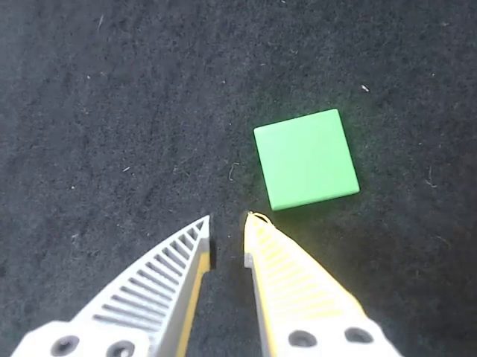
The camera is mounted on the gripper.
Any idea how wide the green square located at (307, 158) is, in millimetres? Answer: approx. 35 mm
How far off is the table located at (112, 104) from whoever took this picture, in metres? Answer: approx. 0.162 m
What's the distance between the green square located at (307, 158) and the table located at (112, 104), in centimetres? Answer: approx. 9.5 cm
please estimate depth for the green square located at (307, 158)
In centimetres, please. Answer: approx. 13.5 cm
